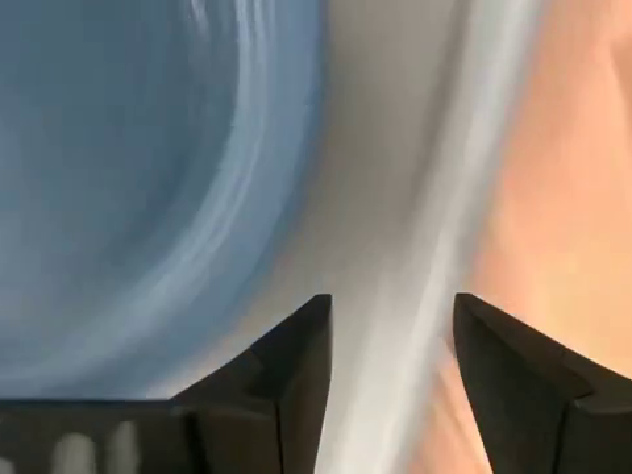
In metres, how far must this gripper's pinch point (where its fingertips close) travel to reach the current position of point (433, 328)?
0.043

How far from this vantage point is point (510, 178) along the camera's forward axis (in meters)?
0.153

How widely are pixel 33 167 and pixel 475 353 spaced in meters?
0.152

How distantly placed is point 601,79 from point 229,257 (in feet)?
0.488

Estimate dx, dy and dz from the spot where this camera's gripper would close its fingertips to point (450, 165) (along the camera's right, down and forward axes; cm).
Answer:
(2.3, -4.3, 2.8)

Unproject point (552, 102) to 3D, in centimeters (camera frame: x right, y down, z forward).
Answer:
(8.5, -4.9, 14.5)

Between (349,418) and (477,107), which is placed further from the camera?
(349,418)

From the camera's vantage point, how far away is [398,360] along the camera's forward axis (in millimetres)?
156

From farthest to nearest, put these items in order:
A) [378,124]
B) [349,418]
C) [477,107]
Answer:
1. [349,418]
2. [378,124]
3. [477,107]

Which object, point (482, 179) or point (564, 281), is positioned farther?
point (564, 281)

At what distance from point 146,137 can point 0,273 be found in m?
0.072

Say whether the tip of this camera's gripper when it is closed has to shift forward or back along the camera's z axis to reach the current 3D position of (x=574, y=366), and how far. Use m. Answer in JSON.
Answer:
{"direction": "back", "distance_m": 0.044}

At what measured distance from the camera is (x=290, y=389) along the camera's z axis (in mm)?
62

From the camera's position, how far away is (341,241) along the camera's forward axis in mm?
158

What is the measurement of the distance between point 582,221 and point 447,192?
2.55 inches

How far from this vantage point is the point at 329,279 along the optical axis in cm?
16.2

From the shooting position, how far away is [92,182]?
0.153 meters

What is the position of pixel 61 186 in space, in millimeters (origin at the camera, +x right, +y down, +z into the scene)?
(-86, -17, 153)

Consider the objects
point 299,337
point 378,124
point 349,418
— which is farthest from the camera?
point 349,418

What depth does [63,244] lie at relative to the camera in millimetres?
157

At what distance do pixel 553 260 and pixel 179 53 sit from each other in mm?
155

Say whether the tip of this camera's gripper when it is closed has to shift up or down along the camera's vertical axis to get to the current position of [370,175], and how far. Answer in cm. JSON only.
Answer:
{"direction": "up", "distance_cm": 4.2}

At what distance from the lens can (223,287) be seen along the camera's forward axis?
16.1 cm

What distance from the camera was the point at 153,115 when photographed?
147 mm

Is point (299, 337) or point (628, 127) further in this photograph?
point (628, 127)

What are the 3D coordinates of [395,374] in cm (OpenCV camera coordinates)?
(3.0, 5.2, 15.7)

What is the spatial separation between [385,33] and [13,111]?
124 mm
